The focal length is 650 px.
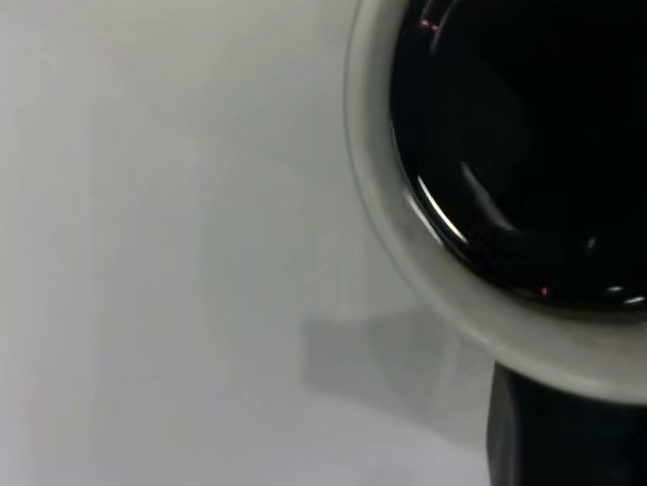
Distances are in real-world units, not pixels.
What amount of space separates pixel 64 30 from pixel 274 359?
125mm

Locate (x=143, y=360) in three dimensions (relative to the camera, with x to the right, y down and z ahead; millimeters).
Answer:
(-64, 42, 233)

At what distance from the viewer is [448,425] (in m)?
0.206

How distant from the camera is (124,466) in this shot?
0.804 ft

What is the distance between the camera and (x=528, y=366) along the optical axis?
10.8 cm

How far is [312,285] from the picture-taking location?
8.16 inches

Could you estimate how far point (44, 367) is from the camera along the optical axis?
0.804 ft

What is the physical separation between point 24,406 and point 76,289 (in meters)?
0.055

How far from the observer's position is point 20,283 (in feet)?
0.785

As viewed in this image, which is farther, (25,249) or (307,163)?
(25,249)

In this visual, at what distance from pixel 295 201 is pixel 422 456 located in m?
0.092

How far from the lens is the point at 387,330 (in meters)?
0.204

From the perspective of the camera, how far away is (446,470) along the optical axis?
0.210 metres

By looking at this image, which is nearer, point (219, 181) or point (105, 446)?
point (219, 181)

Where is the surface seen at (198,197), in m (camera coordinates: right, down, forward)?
(-0.040, -0.015, 0.212)

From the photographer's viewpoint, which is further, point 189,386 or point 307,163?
point 189,386

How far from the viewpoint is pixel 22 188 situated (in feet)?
0.756

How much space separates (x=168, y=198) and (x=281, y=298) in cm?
5.0

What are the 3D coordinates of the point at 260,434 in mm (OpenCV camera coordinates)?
(-22, 65, 224)

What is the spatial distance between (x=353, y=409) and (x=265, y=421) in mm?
31
